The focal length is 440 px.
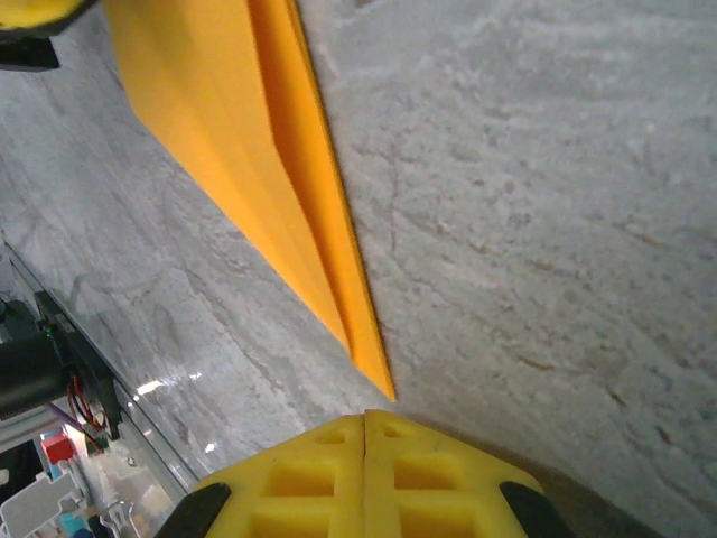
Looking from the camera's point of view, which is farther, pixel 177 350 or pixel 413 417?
pixel 177 350

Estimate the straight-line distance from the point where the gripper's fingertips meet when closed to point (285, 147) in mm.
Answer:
65

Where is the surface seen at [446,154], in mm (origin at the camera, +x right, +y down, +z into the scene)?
(14, -19, 72)

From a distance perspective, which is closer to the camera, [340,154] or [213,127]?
[340,154]

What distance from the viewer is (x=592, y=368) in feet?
0.212

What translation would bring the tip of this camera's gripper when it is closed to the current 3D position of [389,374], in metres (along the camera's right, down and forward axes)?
(0.005, -0.012, 0.004)

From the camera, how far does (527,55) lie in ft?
0.193

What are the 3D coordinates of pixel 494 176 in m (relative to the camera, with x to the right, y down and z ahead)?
(0.021, -0.014, 0.067)

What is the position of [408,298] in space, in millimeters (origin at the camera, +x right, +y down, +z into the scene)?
(10, 6, 87)

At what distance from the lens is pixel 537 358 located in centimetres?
7.1

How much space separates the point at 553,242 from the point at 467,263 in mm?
15

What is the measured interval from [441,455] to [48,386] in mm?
407

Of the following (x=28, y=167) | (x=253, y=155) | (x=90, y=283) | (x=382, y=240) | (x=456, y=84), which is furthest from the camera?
(x=28, y=167)

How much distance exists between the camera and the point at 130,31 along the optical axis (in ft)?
0.459

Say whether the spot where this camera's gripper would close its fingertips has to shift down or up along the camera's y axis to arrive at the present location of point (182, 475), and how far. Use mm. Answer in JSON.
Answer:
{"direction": "down", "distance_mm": 87}

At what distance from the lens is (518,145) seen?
63 mm

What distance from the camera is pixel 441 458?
7.1 cm

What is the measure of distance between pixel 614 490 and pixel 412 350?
0.041 m

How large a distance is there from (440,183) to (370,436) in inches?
1.83

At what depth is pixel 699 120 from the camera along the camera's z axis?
0.048 m

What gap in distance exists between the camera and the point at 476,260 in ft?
0.242

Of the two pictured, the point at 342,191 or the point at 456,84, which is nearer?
the point at 456,84

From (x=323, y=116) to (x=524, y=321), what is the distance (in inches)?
2.18

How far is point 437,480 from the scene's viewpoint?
2.84 inches

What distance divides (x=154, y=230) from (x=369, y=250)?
0.121m

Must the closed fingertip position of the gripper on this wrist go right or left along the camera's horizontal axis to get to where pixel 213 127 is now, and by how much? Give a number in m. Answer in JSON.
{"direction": "left", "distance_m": 0.042}

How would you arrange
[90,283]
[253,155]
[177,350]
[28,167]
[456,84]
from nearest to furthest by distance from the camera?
[456,84], [253,155], [177,350], [90,283], [28,167]
